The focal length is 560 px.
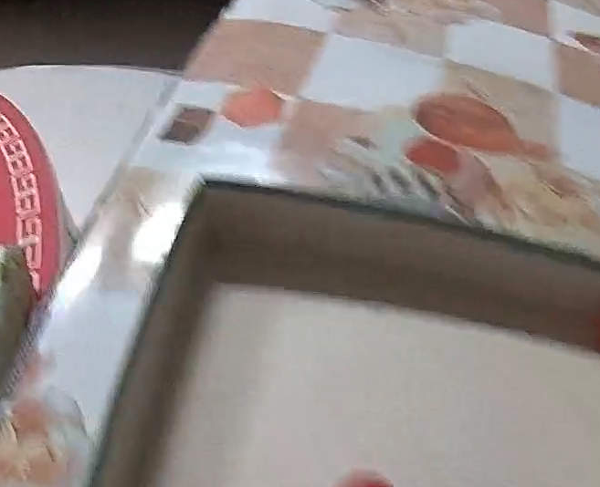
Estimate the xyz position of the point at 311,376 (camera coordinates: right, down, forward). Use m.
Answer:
(0.004, 0.046, 0.192)

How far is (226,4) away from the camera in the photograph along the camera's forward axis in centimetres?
128.1

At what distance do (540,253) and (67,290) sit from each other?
0.184 m

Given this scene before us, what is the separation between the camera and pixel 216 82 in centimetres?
28.6

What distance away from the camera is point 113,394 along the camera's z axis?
0.153 metres

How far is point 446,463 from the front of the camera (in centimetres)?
17.4

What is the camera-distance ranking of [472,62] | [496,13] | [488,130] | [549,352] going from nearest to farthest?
[549,352], [488,130], [472,62], [496,13]

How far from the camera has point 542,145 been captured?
0.883ft

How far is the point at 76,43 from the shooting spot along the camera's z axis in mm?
1218

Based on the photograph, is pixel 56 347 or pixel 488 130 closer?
pixel 56 347

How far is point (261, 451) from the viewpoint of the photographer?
176 millimetres

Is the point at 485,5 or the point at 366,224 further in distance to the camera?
the point at 485,5

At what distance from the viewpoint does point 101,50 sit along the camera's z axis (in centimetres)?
119.5

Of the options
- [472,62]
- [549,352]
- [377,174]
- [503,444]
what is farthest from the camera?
[472,62]

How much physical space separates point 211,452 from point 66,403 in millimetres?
60

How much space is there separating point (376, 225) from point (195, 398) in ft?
0.289

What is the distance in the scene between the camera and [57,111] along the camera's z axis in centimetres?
109.2

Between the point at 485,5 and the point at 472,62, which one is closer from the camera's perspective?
the point at 472,62

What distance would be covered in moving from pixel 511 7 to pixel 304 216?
255 millimetres

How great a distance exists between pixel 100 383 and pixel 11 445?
42 mm

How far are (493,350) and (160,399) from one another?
0.123 m

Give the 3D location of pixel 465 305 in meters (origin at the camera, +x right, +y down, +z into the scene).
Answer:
(0.064, 0.023, 0.211)

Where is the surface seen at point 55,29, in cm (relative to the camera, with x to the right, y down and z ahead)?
(-60.6, -56.9, 125.7)
